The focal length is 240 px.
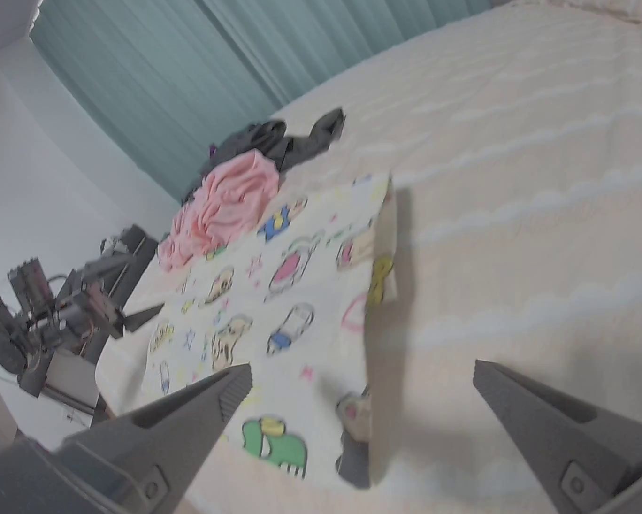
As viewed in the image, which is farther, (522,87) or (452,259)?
(522,87)

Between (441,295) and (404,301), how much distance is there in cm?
2.4

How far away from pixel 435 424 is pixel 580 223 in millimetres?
143

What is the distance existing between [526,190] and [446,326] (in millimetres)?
114

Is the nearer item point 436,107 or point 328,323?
point 328,323

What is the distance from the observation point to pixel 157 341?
269mm

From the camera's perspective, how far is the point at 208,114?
1.554m

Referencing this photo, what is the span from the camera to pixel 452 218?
160 mm

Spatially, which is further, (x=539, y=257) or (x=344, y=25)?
(x=344, y=25)

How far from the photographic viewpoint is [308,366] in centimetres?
12.6

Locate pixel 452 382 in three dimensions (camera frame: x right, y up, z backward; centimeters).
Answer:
(6.5, -6.5, -10.4)

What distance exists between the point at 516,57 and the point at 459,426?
0.480 m

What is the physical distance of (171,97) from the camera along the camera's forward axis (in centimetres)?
146.4

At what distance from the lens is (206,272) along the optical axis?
0.931 feet

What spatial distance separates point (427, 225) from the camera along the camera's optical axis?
0.171 m

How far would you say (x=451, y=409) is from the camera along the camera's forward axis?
0.318ft

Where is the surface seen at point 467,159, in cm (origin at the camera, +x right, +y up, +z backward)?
(12.9, 8.7, -18.3)

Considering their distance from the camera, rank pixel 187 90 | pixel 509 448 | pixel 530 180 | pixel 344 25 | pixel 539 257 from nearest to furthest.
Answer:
pixel 509 448
pixel 539 257
pixel 530 180
pixel 344 25
pixel 187 90

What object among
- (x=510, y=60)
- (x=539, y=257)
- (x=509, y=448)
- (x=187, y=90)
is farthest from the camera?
(x=187, y=90)

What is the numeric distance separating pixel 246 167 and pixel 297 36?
1.253 m

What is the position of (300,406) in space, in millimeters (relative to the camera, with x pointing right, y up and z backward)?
(-13, -81, -122)

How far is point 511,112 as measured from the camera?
17.8 cm

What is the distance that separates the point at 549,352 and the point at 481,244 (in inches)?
3.04
